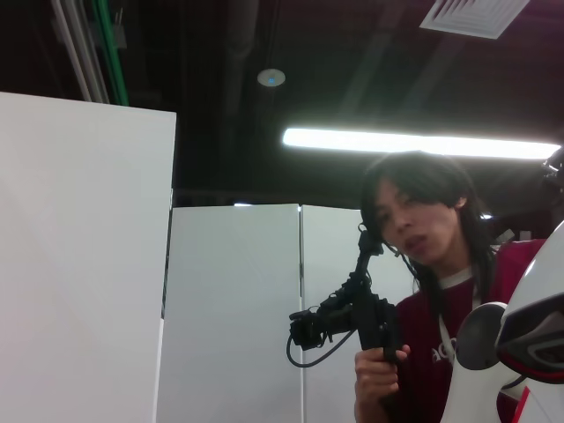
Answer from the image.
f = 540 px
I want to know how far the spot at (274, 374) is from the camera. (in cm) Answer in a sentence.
In this image, the depth of the spot at (274, 374) is roughly 138.9 cm.

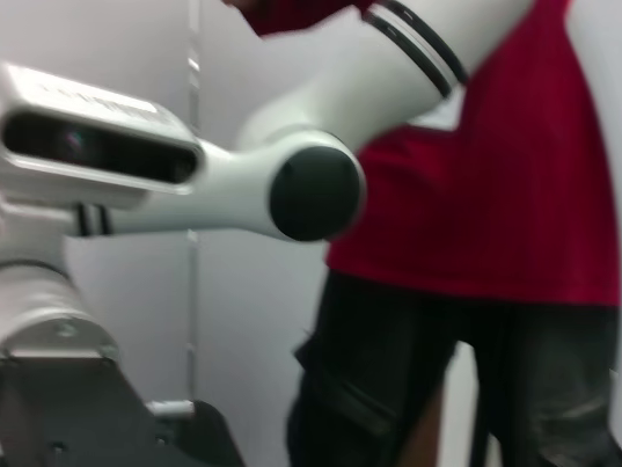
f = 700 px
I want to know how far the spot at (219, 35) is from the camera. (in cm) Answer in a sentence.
In this image, the depth of the spot at (219, 35) is roughly 126.9 cm.

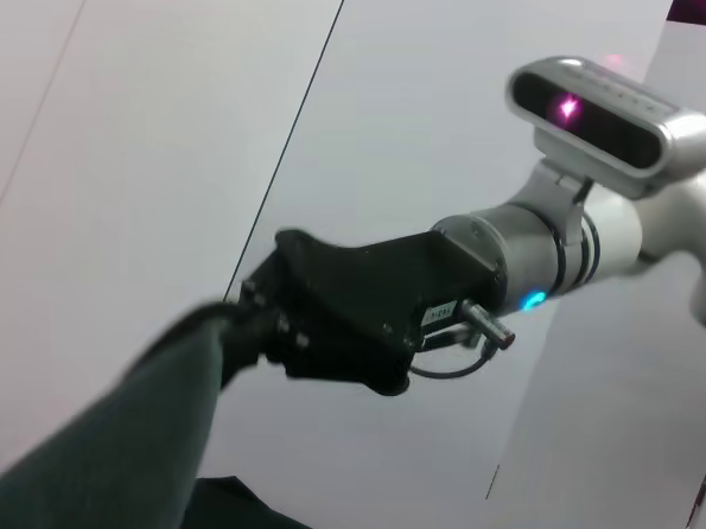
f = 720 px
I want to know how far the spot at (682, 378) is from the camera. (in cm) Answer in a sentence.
In this image, the depth of the spot at (682, 378) is roughly 129.6 cm.

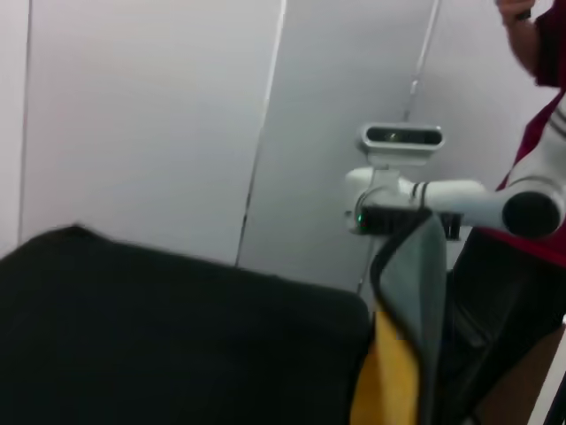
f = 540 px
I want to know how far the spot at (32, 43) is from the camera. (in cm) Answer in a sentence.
In this image, the depth of the spot at (32, 43) is roughly 84.4 cm.

